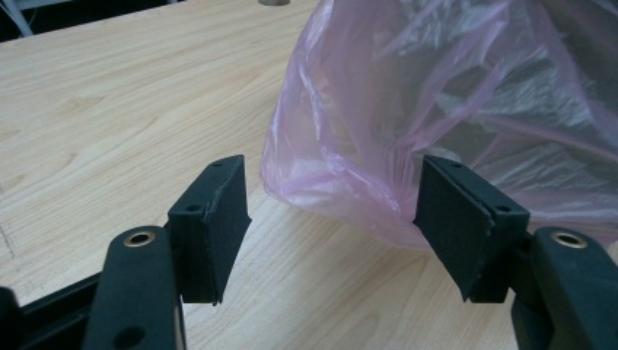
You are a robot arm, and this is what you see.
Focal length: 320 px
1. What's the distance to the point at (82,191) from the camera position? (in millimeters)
209 millimeters.
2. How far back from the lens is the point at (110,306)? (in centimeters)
5.2 centimeters.
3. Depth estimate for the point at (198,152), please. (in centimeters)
23.9 centimeters.
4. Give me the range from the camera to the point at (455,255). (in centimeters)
8.6 centimeters.
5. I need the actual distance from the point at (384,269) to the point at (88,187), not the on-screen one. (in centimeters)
19.9 centimeters.
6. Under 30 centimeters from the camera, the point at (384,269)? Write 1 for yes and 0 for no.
1
